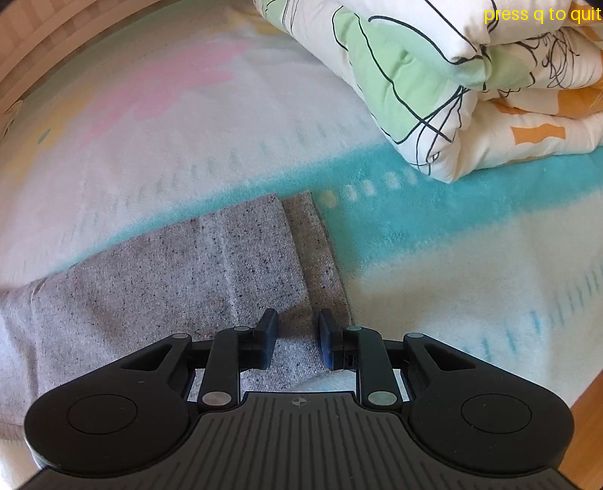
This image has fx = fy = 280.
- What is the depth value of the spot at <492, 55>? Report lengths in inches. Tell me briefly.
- Approximately 3.6 inches.
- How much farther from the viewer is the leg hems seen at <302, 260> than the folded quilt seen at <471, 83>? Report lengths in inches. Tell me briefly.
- Around 3.4 inches, I think.
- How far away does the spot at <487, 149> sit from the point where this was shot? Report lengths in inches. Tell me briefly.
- Approximately 7.4 inches.
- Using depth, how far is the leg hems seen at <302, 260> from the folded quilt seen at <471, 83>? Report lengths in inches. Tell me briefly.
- About 5.9 inches.
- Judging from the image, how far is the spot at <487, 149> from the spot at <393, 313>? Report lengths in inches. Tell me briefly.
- Best guess: 6.3 inches.
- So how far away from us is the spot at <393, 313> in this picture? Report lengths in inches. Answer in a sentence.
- Its depth is about 6.8 inches.
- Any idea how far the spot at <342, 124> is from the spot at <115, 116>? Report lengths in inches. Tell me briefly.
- approx 14.1 inches
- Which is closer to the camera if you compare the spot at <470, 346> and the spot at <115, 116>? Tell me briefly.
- The spot at <470, 346>, it seems.
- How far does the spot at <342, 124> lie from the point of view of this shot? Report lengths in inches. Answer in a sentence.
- It's about 9.9 inches away.
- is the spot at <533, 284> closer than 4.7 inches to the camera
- No
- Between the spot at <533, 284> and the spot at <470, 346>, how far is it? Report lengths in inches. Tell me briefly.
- Close to 3.3 inches.
